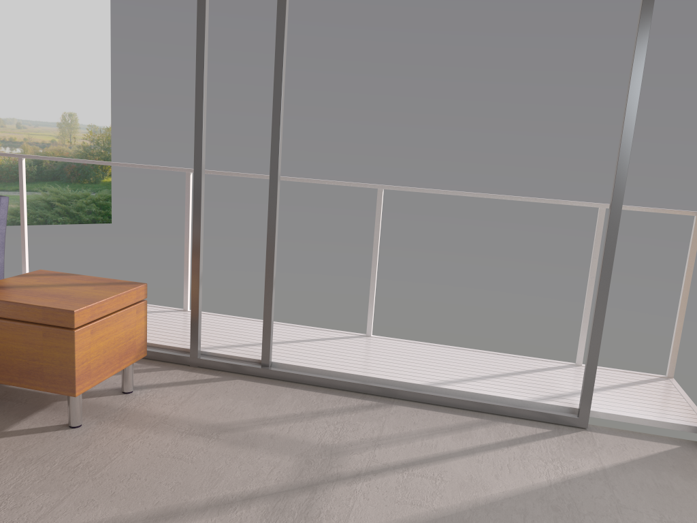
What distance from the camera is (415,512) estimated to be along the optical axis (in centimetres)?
225

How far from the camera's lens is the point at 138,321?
3016 millimetres

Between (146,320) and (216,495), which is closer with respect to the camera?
(216,495)

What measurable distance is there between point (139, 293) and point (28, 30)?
21.4m

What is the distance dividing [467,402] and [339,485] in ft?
3.35

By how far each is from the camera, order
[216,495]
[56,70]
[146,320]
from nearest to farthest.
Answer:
[216,495] < [146,320] < [56,70]

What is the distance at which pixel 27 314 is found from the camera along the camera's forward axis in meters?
2.58

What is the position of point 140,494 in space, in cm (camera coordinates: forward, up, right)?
(224, -86, -77)

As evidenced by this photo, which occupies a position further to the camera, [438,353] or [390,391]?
[438,353]

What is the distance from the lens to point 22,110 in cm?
2072

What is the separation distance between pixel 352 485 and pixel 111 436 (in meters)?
1.09

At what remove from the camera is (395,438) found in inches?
111

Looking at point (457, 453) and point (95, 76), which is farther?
point (95, 76)

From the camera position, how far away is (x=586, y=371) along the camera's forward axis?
299 cm

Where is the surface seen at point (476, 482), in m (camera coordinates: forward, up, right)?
(2.48, -0.91, 0.53)

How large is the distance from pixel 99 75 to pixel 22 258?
1982 cm

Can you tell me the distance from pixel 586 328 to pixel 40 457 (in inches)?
119

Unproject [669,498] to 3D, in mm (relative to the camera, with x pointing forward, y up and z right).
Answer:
(2465, -969, 1311)

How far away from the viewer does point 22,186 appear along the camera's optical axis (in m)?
4.44

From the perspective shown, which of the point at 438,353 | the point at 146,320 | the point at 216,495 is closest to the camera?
the point at 216,495

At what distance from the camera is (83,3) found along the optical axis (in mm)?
21205

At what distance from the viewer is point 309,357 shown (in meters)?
3.57

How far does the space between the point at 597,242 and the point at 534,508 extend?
6.00 feet
